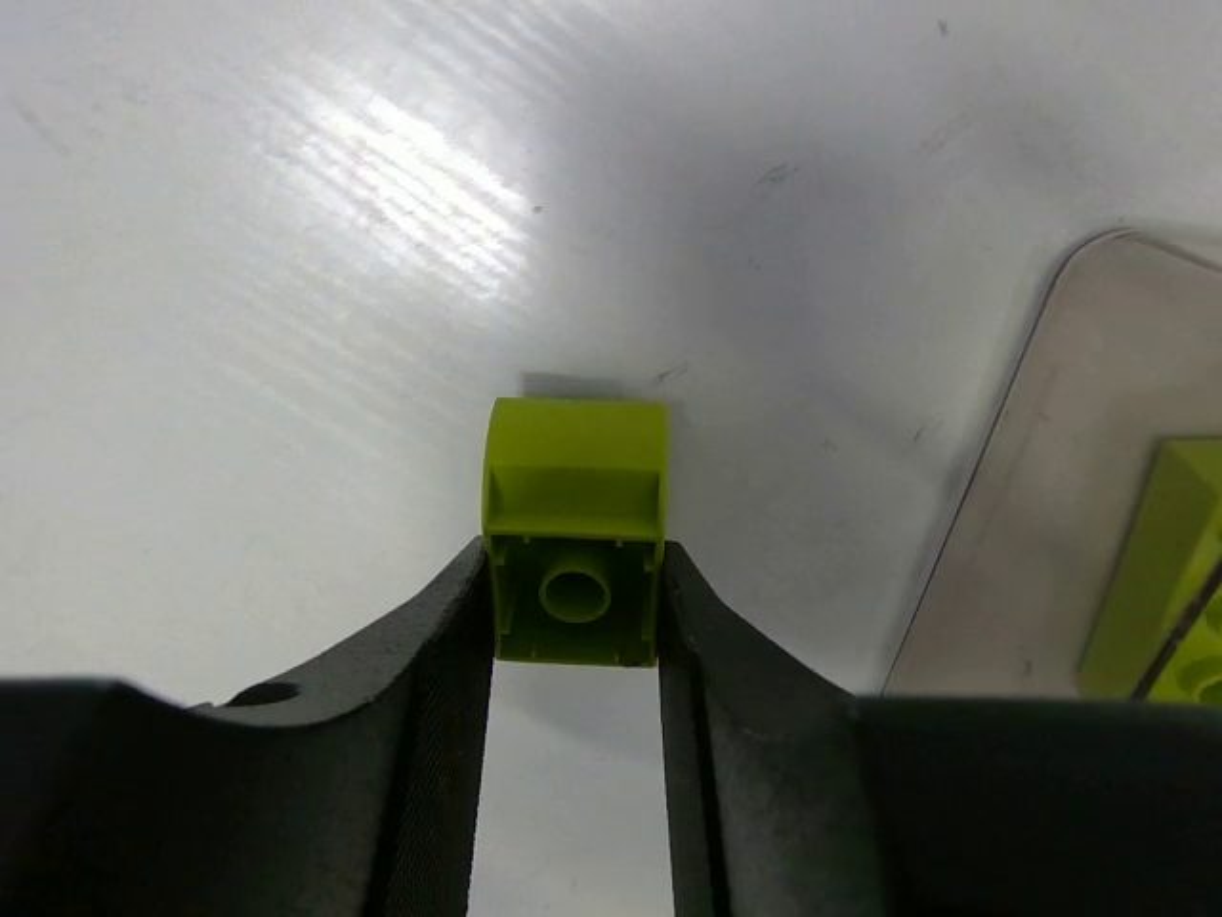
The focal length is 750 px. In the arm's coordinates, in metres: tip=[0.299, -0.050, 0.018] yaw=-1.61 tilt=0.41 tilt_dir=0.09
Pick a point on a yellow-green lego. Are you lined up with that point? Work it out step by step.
Yellow-green lego: pixel (571, 528)
Where the gripper would land: (578, 551)
Error right in the image ≈ 0.001 m
Error up in the image ≈ 0.017 m
Image right, in the arm's axes = (cos(yaw), sin(yaw)) = (cos(-1.61), sin(-1.61)) = (-0.039, -0.999)
Image up, in the arm's axes = (-sin(yaw), cos(yaw)) = (0.999, -0.039)
Move = error right · image right + error up · image up = 0.001 · (-0.039, -0.999) + 0.017 · (0.999, -0.039) = (0.017, -0.002) m
Target = tip + move = (0.299, -0.050) + (0.017, -0.002) = (0.316, -0.052) m
Length of the move = √(0.017² + (-0.002)²) = 0.017 m
Lined up (within 0.02 m)? 0.017 < 0.02, so yes
